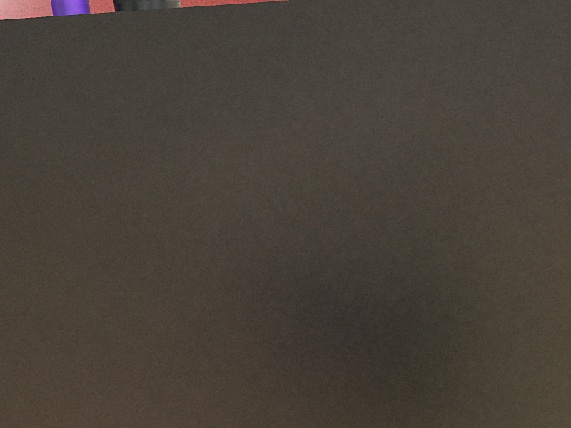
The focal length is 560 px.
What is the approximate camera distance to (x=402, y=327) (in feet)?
1.310

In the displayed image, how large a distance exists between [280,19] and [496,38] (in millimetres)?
135

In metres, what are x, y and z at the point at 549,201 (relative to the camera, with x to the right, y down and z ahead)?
(0.176, -0.008, 0.376)

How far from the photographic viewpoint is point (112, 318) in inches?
15.68

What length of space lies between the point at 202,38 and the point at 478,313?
0.866ft

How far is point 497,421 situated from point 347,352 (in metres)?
0.126

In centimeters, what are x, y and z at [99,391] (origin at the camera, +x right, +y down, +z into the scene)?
(-13.6, 13.1, 41.3)

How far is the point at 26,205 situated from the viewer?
1.242ft

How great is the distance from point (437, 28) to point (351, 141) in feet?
0.286

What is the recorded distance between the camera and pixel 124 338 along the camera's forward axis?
1.319 ft

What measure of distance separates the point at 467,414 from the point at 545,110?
0.223 metres

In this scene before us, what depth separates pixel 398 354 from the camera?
404 mm

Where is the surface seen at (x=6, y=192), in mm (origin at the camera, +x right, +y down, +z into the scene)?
(-186, -15, 376)

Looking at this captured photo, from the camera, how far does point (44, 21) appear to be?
35.0 centimetres

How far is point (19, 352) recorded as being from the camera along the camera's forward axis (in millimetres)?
405

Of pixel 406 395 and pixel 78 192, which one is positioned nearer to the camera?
pixel 78 192

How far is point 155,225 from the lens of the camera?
1.251 ft

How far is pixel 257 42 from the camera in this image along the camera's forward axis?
35.2 cm

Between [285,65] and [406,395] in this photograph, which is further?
[406,395]

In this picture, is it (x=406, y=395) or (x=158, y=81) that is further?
(x=406, y=395)

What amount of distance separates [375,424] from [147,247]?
212 mm
